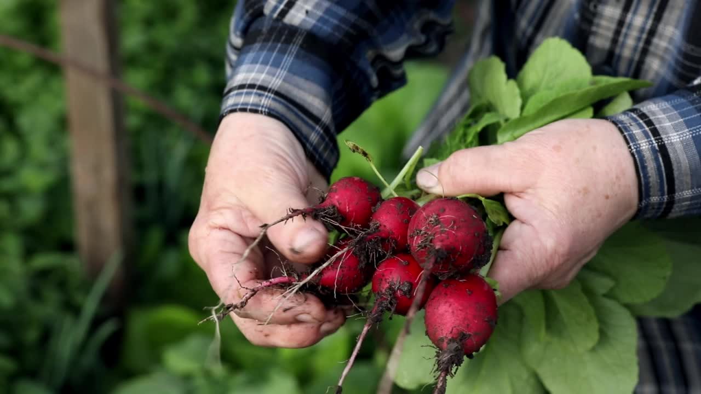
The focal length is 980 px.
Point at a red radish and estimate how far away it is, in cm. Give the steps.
Pixel: (392, 295)
Opposite edges: (335, 392), (414, 260)
Apparent size = √((414 − 335)² + (392 − 260)²) = 154 px
True size ≈ 8.4 cm
Depth = focal length × true size ÷ apparent size = 980 × 8.4 ÷ 154 = 53.5 cm
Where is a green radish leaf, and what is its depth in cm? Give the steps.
Pixel: (566, 106)
Opposite edges: (497, 134), (647, 81)
Apparent size = √((647 − 497)² + (134 − 81)²) = 159 px
True size ≈ 9.4 cm
Depth = focal length × true size ÷ apparent size = 980 × 9.4 ÷ 159 = 57.9 cm
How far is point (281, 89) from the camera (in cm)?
58.8
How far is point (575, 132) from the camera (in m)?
0.536
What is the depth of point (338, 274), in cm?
54.4
